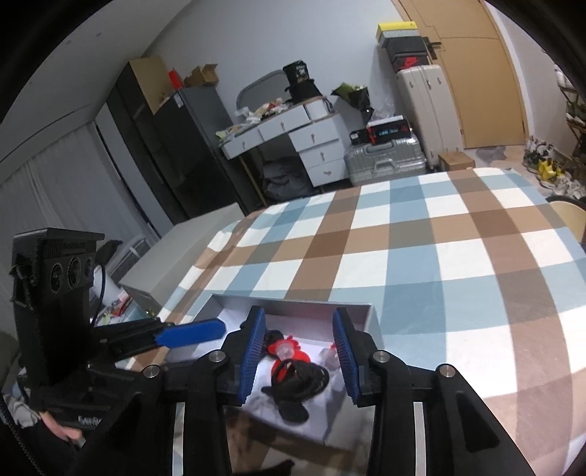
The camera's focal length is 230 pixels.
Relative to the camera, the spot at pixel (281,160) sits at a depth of 192.7 cm.
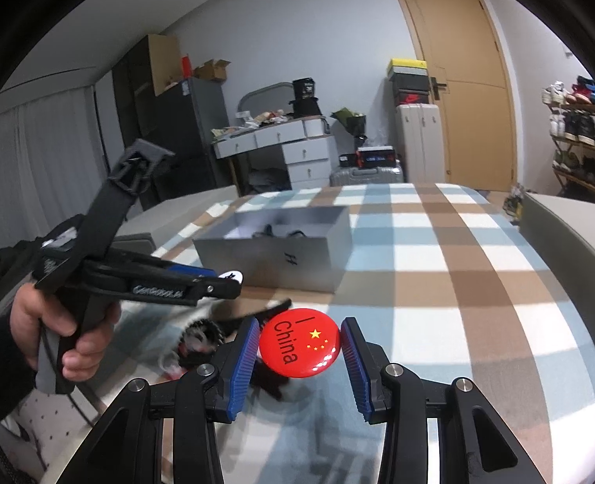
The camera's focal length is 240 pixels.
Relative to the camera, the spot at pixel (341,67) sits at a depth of 168.5 cm.
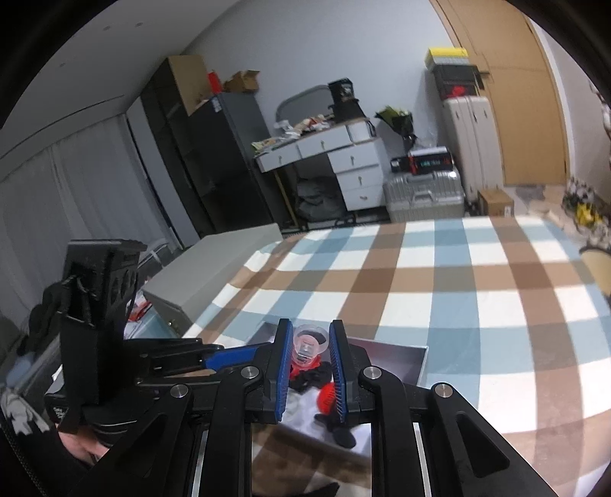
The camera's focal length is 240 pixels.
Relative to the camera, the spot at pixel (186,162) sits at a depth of 215.6 cm.
